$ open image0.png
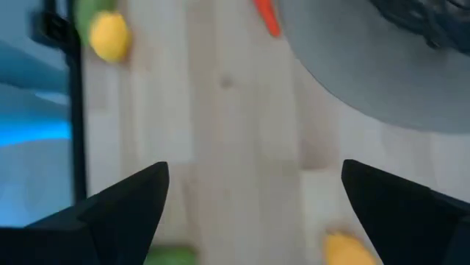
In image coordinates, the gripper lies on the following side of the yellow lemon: right.
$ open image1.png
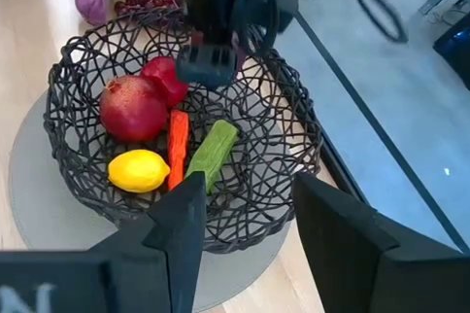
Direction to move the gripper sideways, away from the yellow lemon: right.
